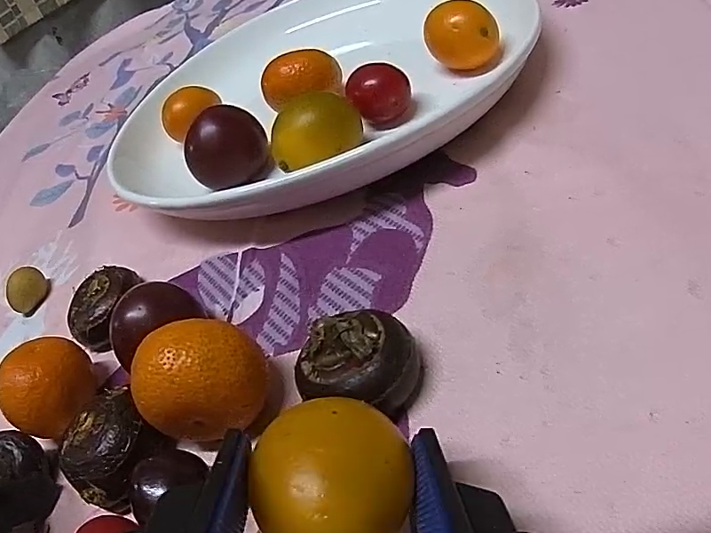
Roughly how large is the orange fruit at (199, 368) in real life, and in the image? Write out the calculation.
Actual size ≈ 3.8 cm
Edges: (199, 319), (199, 441)
Size in the image = 441 - 319 = 122 px
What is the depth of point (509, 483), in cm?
13.0
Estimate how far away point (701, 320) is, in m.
0.131
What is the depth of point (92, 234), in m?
0.312
